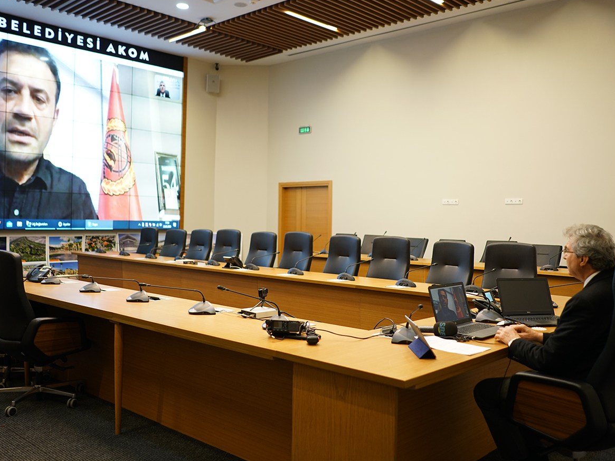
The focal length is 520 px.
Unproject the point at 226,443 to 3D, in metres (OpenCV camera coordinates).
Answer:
(-0.43, 1.12, 2.76)

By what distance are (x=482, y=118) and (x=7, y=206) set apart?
736 centimetres

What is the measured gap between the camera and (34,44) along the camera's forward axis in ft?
26.9

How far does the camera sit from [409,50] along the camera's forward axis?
8.53 metres

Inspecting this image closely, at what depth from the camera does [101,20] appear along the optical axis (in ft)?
27.0

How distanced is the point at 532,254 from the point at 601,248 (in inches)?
85.4

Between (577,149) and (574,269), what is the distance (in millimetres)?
5340

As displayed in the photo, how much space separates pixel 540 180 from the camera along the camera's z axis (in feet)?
23.6

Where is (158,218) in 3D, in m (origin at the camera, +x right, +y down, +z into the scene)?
(-2.79, -0.23, 9.75)

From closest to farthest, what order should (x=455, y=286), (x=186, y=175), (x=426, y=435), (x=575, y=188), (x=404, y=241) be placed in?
1. (x=426, y=435)
2. (x=455, y=286)
3. (x=404, y=241)
4. (x=575, y=188)
5. (x=186, y=175)

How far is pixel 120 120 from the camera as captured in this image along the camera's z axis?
9.21 metres

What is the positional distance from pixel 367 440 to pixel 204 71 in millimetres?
9645

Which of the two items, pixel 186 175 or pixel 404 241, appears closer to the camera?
pixel 404 241

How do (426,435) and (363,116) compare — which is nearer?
(426,435)

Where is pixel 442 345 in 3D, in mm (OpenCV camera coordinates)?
(609, 519, 2341)

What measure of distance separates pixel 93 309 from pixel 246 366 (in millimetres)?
1100

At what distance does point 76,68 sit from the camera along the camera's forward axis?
28.4 ft

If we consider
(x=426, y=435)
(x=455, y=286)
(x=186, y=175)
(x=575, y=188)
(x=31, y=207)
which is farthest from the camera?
(x=186, y=175)

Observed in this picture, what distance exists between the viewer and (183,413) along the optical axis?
3.00 m

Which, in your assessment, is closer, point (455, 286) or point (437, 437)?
point (437, 437)

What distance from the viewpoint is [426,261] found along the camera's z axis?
21.6 feet

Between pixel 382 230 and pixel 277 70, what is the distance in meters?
4.09

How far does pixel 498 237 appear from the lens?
7.59 m
